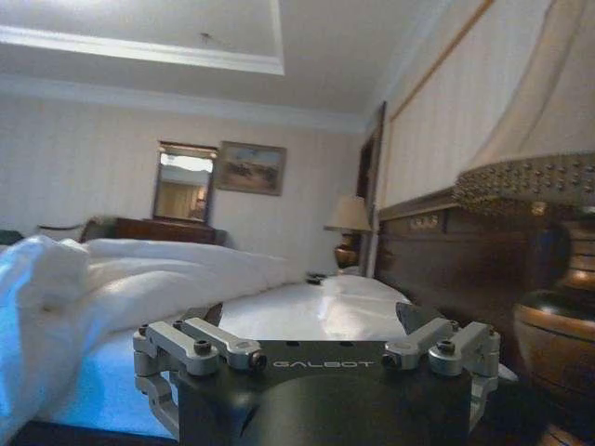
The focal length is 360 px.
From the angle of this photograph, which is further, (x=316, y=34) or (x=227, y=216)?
(x=227, y=216)

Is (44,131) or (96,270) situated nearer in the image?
(96,270)

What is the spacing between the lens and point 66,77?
14.044 feet

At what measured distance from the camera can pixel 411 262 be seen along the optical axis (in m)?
1.892

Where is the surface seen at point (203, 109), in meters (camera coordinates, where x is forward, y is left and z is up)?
(4.490, 1.119, 1.439)

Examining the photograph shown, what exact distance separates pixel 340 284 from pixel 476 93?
112.2 centimetres

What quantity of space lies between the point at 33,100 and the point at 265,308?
4.671m

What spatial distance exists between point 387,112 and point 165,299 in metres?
2.674

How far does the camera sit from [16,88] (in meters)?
4.509

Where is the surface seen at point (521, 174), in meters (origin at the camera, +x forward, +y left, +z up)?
(0.417, -0.262, 0.059)

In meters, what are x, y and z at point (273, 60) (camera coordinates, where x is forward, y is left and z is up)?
(3.503, 0.192, 1.591)

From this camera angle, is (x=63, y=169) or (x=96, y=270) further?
(x=63, y=169)

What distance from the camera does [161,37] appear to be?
10.913 feet

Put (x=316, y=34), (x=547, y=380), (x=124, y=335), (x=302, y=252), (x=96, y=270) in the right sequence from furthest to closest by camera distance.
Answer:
(x=302, y=252) > (x=316, y=34) > (x=96, y=270) > (x=124, y=335) > (x=547, y=380)

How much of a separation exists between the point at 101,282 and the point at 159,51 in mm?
3123

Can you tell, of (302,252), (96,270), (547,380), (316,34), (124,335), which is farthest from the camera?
(302,252)

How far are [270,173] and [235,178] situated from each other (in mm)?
426

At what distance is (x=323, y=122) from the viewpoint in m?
4.477

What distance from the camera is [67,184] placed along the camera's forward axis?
4461mm

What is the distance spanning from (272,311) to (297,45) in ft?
7.721

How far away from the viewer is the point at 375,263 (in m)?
2.698

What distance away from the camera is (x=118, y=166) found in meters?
4.470

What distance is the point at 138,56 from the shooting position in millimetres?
3539
